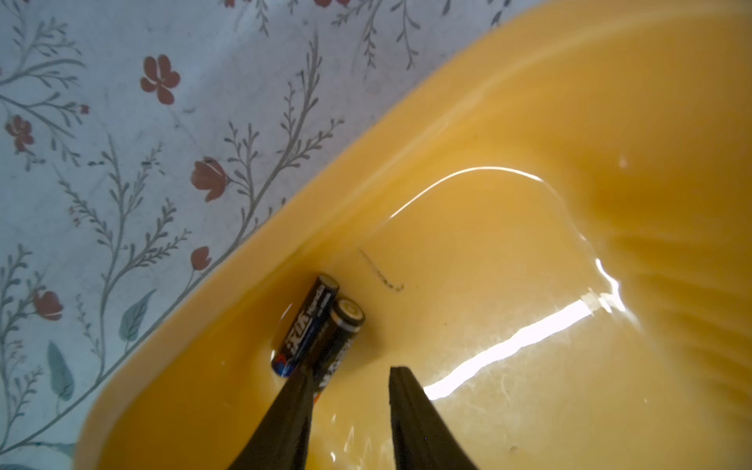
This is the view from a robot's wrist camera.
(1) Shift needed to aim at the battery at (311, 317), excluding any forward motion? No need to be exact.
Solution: left: 2 cm, up: 1 cm
